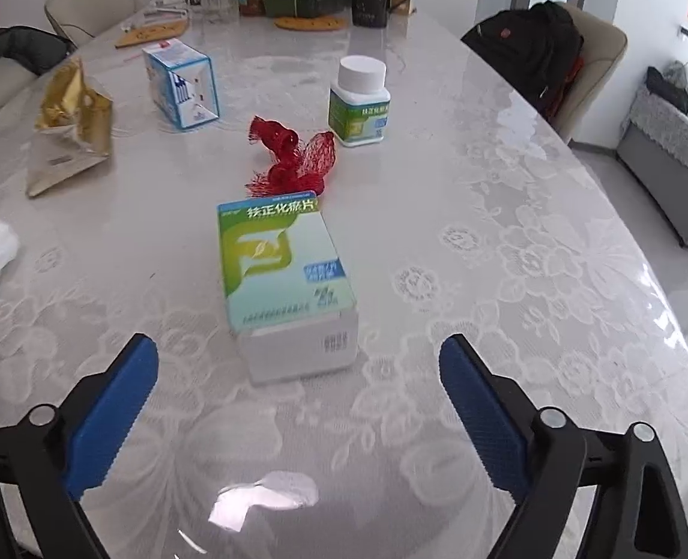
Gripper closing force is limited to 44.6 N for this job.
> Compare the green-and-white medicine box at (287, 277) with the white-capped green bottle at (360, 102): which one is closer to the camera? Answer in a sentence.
The nearer one is the green-and-white medicine box.
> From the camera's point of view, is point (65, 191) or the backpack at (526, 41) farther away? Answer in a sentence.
It's the backpack at (526, 41).
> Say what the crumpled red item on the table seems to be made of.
It seems to be made of thin plastic or fabric netting.
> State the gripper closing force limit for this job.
44.6 N
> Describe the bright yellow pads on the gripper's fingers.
The pads on the gripper's fingers are blue, not yellow.
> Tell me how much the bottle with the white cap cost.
Can't tell from the photo.
